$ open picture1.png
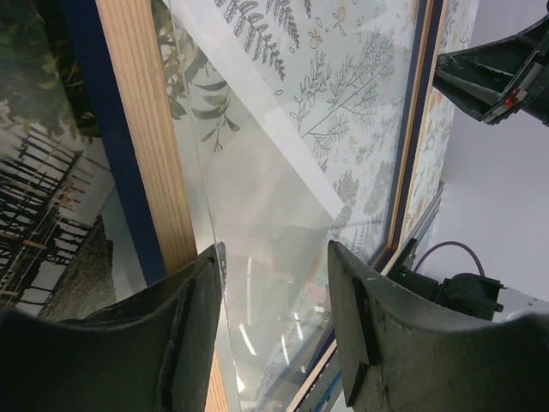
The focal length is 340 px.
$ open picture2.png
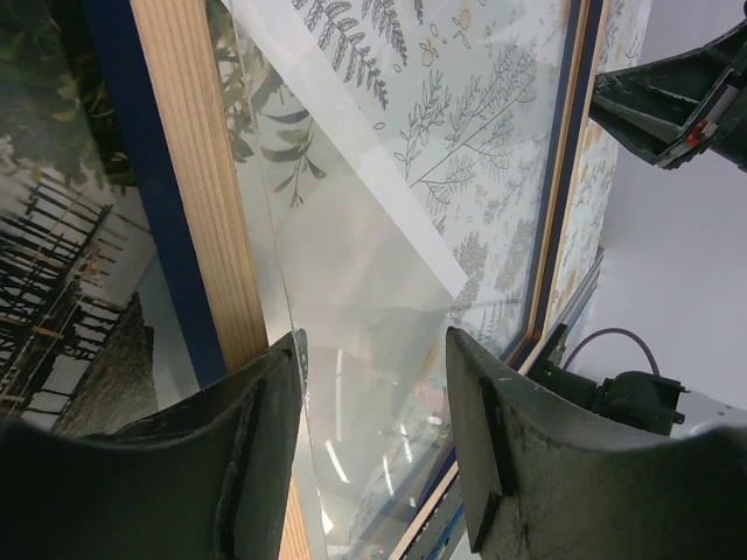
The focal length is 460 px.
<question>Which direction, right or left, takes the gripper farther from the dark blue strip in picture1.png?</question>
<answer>right</answer>
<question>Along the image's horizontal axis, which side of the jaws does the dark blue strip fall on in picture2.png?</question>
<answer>left</answer>
